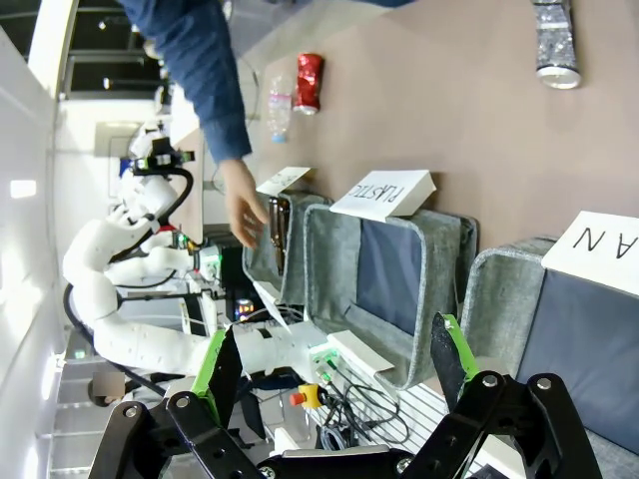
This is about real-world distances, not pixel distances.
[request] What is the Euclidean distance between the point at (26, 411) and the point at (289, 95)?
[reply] A straight line from the point at (26, 411) to the point at (289, 95) would be 3543 millimeters long.
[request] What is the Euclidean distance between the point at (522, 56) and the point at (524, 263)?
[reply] A straight line from the point at (522, 56) to the point at (524, 263) would be 245 millimeters long.
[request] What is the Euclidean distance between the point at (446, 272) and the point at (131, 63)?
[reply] A straight line from the point at (446, 272) to the point at (131, 63) would be 5898 millimeters long.
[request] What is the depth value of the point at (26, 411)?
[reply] From the look of it, the point at (26, 411) is 2291 millimeters from the camera.
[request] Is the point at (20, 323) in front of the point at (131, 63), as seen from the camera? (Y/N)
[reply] Y
